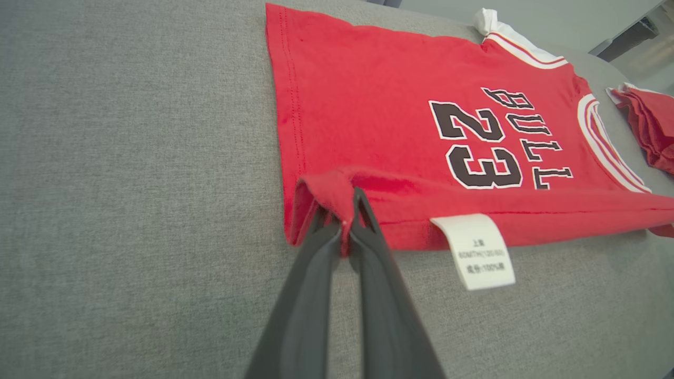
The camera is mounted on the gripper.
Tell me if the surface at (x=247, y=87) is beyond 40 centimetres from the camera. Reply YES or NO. NO
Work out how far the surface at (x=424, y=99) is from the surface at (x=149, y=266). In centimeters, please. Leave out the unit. 24.4
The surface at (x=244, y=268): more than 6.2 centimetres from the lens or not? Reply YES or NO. YES
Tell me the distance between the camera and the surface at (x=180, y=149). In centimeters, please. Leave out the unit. 16.4
